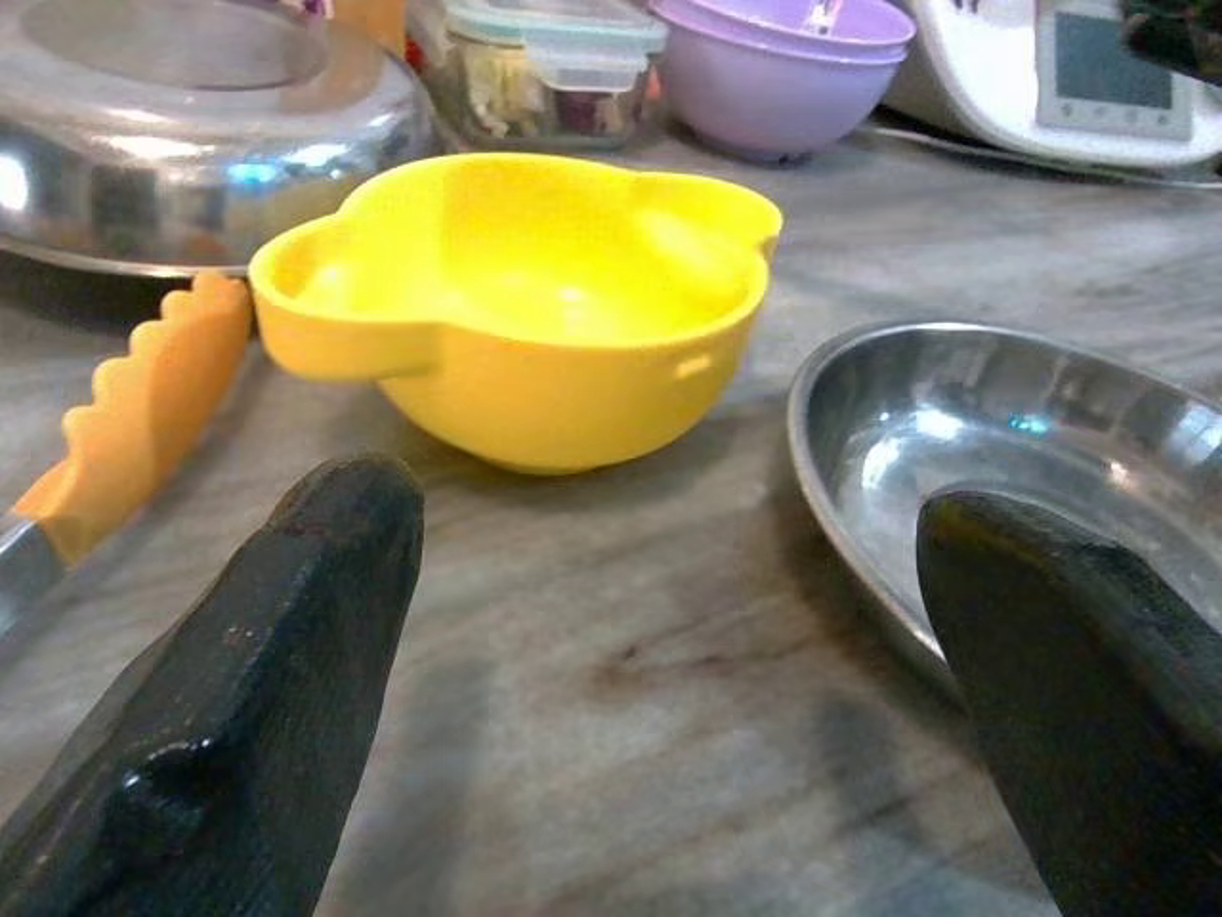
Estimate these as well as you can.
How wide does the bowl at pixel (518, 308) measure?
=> 10.9 cm
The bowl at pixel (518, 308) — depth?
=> 23.6 cm
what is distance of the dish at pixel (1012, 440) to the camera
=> 22.2 cm
